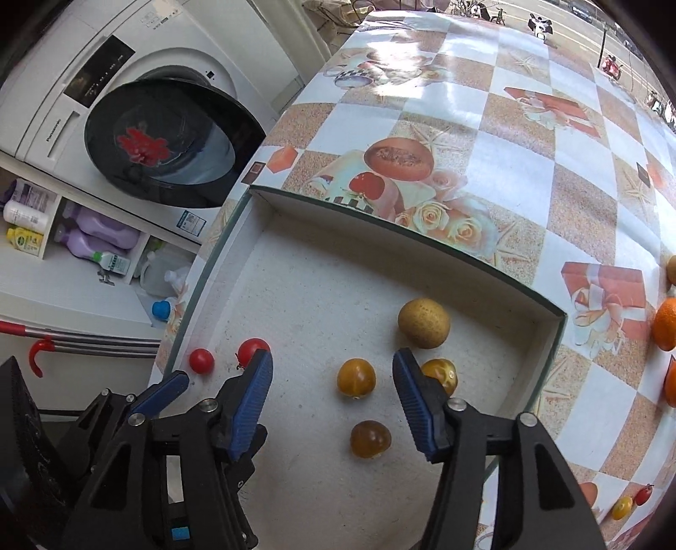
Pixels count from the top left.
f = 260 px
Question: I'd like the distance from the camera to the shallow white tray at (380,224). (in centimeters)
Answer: 13.2 cm.

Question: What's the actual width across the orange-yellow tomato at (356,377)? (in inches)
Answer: 0.8 in.

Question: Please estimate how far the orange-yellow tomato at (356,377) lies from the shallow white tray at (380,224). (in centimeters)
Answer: 8.1 cm.

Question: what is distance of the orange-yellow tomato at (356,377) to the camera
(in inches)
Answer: 5.1 in.

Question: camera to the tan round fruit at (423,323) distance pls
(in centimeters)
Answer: 11.9 cm.

